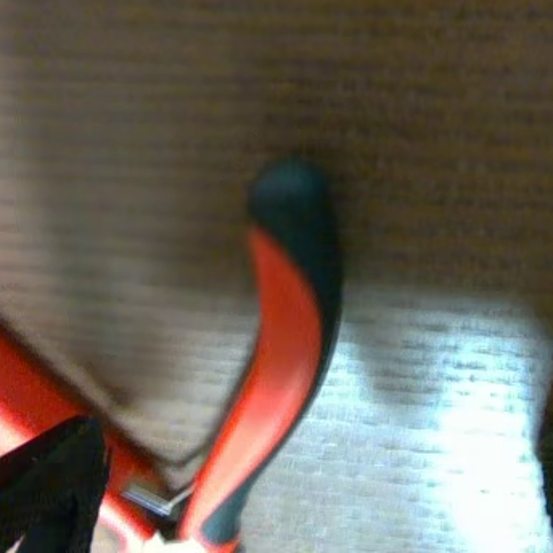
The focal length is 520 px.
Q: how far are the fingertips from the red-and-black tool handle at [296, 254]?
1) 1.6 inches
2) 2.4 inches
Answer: 1) 1.6 inches
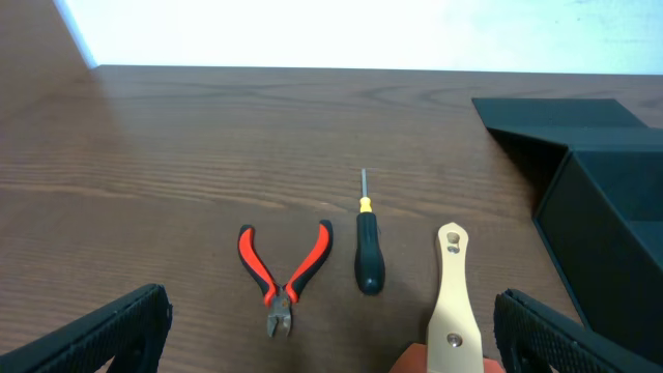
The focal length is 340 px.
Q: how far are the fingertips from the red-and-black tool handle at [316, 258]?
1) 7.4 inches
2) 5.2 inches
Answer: 1) 7.4 inches
